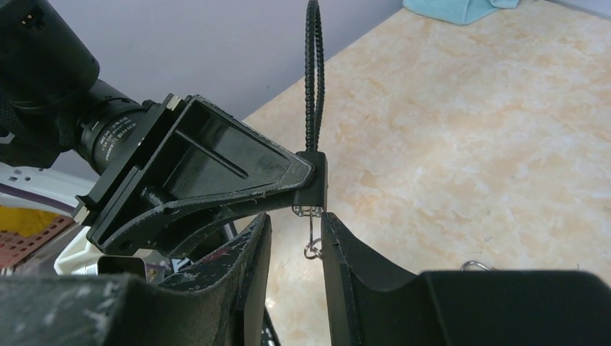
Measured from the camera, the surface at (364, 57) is 67.2 cm away.
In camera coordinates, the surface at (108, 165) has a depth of 19.6 cm.
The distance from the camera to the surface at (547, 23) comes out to 53.6 cm.
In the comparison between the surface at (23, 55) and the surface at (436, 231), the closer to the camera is the surface at (23, 55).
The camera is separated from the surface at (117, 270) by 20.7 cm.
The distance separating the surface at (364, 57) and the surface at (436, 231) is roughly 41.6 cm.
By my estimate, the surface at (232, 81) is 69.9 cm from the camera.
